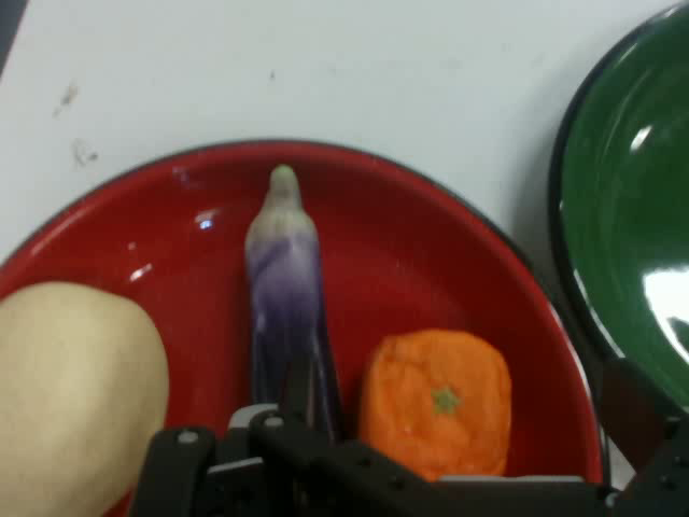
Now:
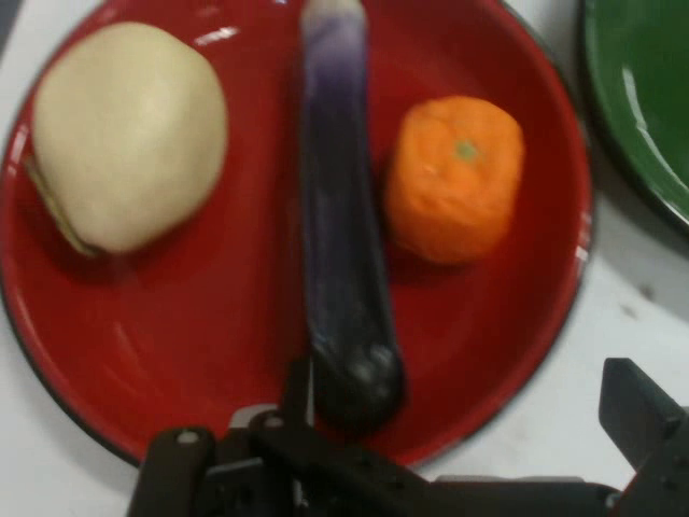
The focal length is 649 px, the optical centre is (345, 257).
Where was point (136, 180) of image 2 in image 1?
[54, 483]
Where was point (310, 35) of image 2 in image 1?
[255, 263]
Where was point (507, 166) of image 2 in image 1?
[497, 413]
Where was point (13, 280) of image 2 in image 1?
out of view
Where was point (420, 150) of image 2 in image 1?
[391, 406]
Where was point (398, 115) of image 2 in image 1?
[365, 327]
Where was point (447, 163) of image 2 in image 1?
[425, 419]
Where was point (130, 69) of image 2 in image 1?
[41, 349]
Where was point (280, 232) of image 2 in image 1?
hidden
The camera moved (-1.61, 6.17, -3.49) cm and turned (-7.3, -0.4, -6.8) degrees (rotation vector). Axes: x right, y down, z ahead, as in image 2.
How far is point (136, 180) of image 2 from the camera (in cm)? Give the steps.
Match in image 1: (54, 483)
Lens distortion: small
Corrected for the turn = (54, 483) rotated by (7.3, 0.4, 6.8) degrees = (49, 359)
Disparity in y = 359 - 180 = 179 px
Pixels from centre = 359 - 257 = 102 px
Depth = (focal length × move down - pixels from centre × move ahead) / disparity = (649 × 6.17 - 102 × (-3.49)) / 179 = (4004.33 - (-355.98)) / 179 = 4360.31 / 179 = 24.4 cm
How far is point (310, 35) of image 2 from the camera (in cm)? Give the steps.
Match in image 1: (255, 263)
Lens distortion: small
Corrected for the turn = (255, 263) rotated by (7.3, 0.4, 6.8) degrees = (264, 170)
Disparity in y = 170 - 35 = 135 px
Pixels from centre = 170 - 257 = -87 px
Depth = (focal length × move down - pixels from centre × move ahead) / disparity = (649 × 6.17 - (-87) × (-3.49)) / 135 = (4004.33 - 303.63) / 135 = 3700.7 / 135 = 27.4 cm
